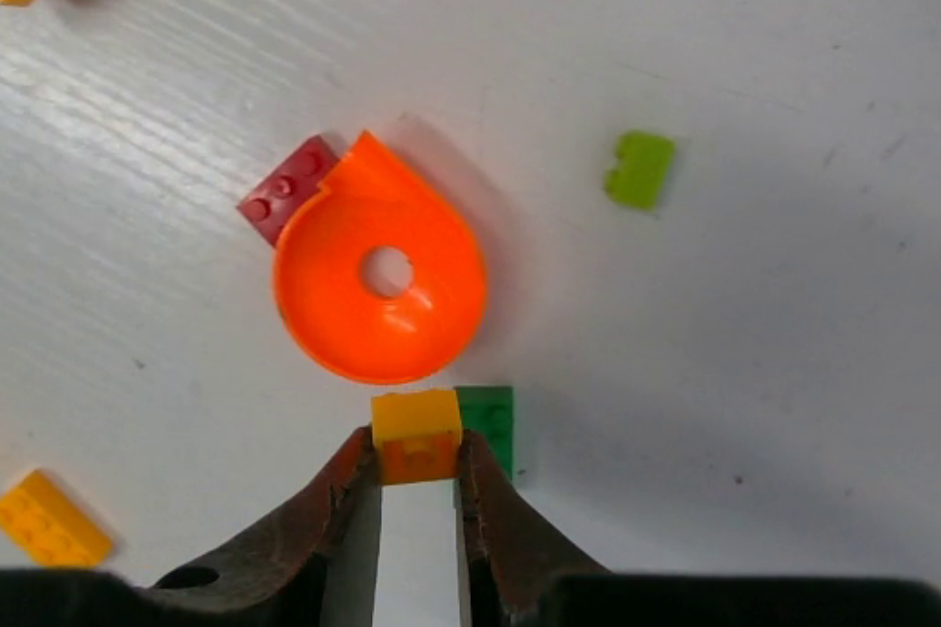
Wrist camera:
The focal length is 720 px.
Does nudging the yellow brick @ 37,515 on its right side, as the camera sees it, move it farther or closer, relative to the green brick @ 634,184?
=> Farther.
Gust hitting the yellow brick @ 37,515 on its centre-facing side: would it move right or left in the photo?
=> Left.
